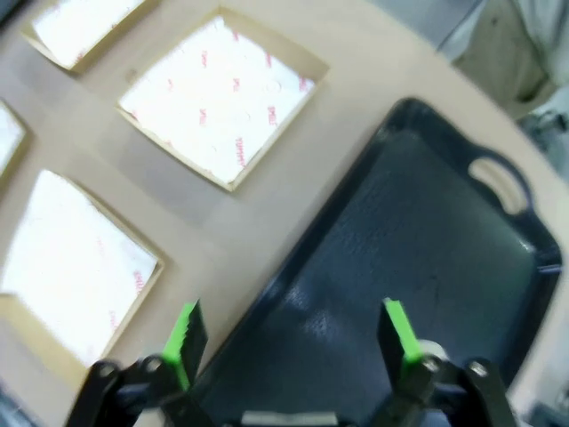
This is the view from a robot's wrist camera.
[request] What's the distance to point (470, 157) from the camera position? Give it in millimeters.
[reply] 282 mm.
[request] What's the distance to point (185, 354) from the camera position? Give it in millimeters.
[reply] 105 mm.
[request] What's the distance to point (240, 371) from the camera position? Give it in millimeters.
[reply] 245 mm.
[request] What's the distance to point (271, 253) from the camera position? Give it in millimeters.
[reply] 264 mm.
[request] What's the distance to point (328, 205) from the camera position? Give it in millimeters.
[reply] 246 mm.
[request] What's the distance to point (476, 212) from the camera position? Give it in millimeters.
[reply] 292 mm.
